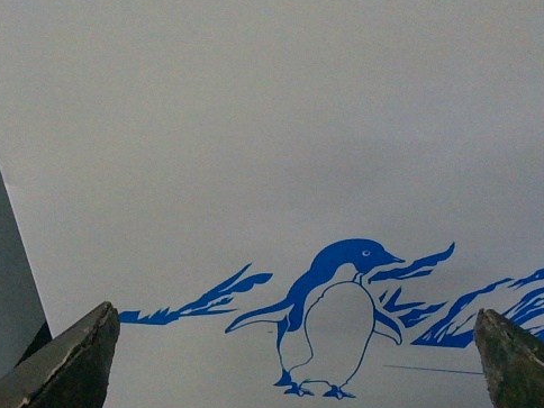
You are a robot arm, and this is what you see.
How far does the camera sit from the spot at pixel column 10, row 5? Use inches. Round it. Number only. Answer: 8
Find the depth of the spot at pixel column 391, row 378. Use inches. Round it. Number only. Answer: 11
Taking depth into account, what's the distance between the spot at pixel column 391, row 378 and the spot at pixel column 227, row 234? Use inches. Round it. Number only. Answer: 6
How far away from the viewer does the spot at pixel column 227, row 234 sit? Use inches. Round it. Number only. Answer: 10
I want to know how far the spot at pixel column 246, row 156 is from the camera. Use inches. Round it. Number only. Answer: 9
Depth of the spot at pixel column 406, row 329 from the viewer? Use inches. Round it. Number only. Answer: 11
